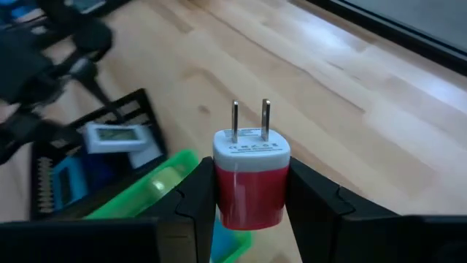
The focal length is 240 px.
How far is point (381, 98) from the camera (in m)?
0.303
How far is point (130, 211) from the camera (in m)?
0.236
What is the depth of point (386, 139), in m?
0.275
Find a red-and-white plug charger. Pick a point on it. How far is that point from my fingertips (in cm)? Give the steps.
Where the fingertips would meet: pixel (255, 170), depth ≈ 10.9 cm
Red-and-white plug charger: pixel (252, 149), depth ≈ 9.0 cm
Forward = object depth - fingertip depth = 9.0 - 10.9 = -1.9 cm
Right of the fingertips ≈ -0.3 cm
Down from the fingertips ≈ -1.1 cm
Straight-line distance = √(forward² + right² + down²) = √((-1.9)² + (-0.3)² + (-1.1)²) = 2.2 cm
